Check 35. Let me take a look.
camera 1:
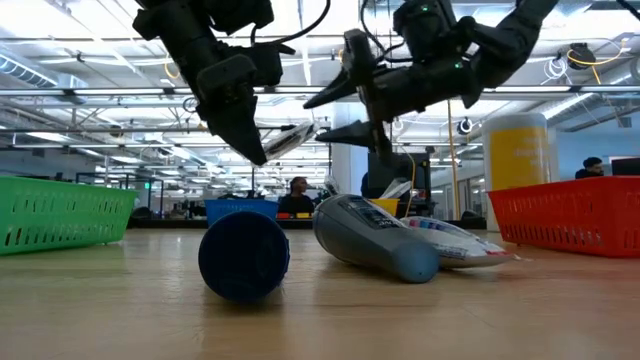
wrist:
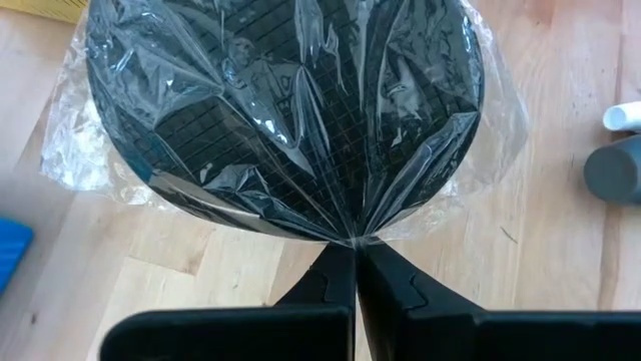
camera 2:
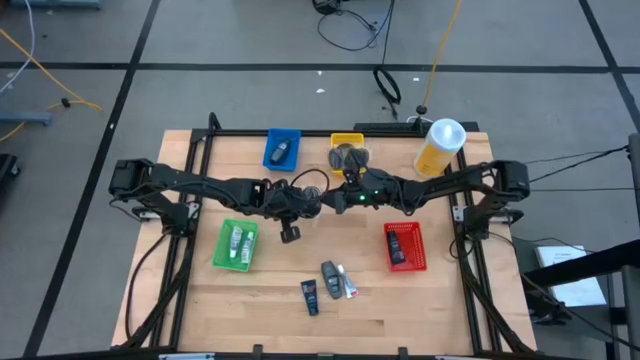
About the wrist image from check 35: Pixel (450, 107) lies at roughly 4 in from the camera.
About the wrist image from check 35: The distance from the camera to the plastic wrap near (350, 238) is 4 in.
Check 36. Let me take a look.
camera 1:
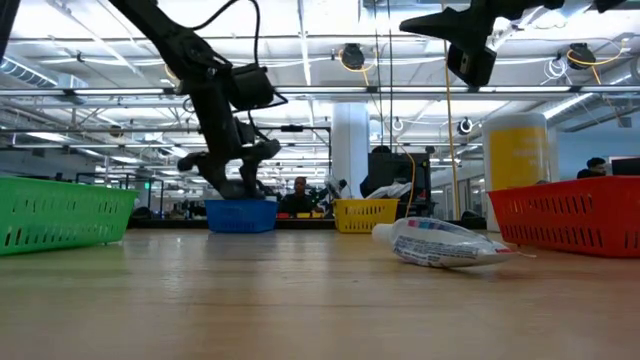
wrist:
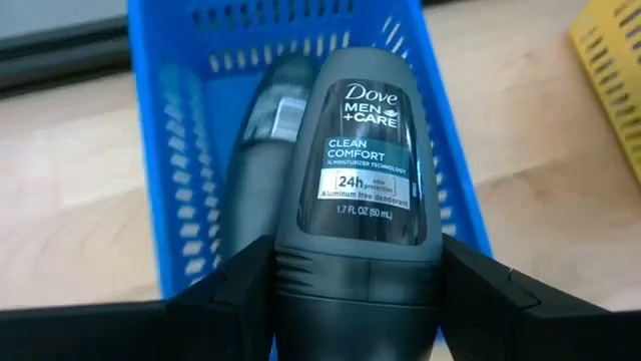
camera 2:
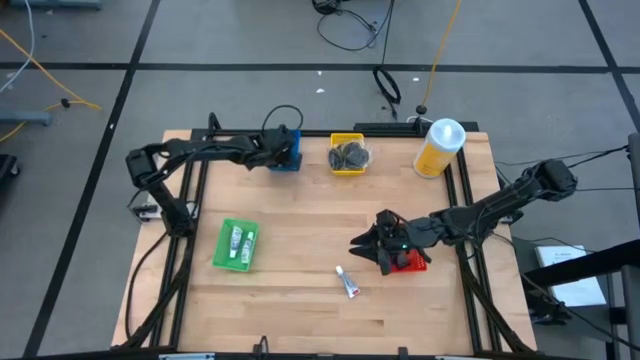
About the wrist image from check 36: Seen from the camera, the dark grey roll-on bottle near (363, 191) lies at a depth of 3 in.
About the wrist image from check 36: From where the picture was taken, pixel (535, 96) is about 8 in away.
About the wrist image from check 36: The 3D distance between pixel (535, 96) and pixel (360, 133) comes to 6 in.
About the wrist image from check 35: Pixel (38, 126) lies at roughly 9 in from the camera.
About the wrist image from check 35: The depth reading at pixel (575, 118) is 8 in.
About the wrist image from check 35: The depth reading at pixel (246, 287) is 8 in.
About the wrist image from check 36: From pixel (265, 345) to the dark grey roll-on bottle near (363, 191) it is 2 in.
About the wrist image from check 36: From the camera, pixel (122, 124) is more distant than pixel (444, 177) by 2 in.
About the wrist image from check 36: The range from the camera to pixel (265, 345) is 3 in.
